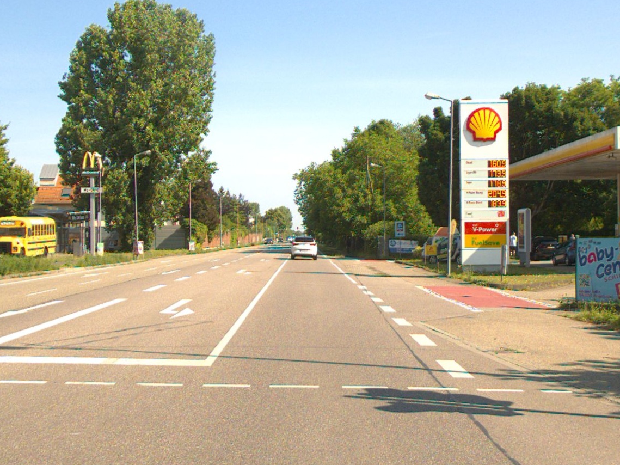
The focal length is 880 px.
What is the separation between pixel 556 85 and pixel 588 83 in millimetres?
5369

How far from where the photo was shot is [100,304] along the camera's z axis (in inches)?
756

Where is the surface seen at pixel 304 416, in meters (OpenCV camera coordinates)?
(-0.05, 1.51, 7.59)

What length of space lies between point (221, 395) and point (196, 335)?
5.16 metres

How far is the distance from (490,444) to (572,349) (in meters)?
6.20

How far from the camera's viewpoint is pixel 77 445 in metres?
6.47

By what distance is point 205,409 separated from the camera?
7.82 meters

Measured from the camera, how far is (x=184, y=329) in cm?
1442

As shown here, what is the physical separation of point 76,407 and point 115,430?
1.09m

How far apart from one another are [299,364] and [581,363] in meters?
3.57

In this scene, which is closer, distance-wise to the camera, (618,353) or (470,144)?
(618,353)

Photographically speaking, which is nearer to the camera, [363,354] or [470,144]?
[363,354]

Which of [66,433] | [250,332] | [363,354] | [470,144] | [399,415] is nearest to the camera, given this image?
[66,433]

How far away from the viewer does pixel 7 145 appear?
1769 inches

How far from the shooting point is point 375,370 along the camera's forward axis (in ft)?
33.5

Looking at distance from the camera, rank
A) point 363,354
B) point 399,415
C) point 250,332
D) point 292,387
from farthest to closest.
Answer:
1. point 250,332
2. point 363,354
3. point 292,387
4. point 399,415

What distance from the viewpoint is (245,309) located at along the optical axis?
61.1ft

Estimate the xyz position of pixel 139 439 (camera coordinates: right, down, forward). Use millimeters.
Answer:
(-1283, 1486, 6624)

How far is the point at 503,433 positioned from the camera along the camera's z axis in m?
6.92

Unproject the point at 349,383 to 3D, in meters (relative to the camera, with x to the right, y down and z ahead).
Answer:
(0.42, 1.53, 9.35)

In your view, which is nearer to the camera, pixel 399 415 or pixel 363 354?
pixel 399 415

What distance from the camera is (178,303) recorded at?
64.9ft

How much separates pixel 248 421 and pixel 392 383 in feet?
8.13
